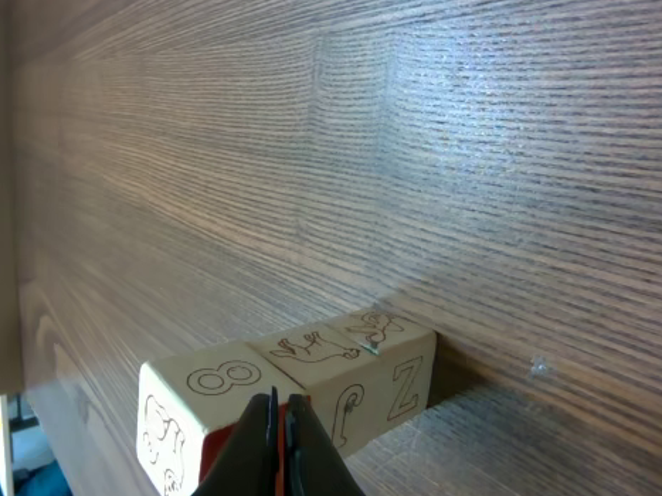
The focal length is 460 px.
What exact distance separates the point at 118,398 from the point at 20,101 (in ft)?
1.336

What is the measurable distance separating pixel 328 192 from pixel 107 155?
242mm

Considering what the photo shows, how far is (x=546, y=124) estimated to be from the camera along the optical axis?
0.420 feet

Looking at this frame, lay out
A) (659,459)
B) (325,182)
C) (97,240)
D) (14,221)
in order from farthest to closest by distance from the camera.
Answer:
1. (14,221)
2. (97,240)
3. (325,182)
4. (659,459)

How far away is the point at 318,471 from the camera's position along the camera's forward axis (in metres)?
0.062

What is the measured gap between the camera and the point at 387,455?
176mm

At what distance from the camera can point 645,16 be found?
0.366 feet

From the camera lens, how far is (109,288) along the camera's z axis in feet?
1.200

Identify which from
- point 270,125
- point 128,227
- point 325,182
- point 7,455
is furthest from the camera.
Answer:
point 7,455

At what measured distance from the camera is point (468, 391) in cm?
15.1

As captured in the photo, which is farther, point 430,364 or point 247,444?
point 430,364

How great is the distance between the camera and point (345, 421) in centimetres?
12.5

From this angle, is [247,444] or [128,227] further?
[128,227]

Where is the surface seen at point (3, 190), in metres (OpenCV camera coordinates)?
(-0.467, -0.082, 0.606)

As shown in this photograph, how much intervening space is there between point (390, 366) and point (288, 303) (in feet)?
0.266

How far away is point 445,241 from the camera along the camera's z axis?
151mm

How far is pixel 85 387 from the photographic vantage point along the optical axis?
44.8 centimetres

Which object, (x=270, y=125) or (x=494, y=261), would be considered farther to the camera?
(x=270, y=125)

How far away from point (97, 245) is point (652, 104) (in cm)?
38.5

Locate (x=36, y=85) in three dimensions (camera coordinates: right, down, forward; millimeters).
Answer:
(-327, -181, 474)

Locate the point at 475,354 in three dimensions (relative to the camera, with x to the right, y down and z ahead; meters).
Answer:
(0.044, 0.033, 0.148)

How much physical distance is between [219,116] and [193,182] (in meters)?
0.043

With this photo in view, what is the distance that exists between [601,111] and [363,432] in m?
0.104
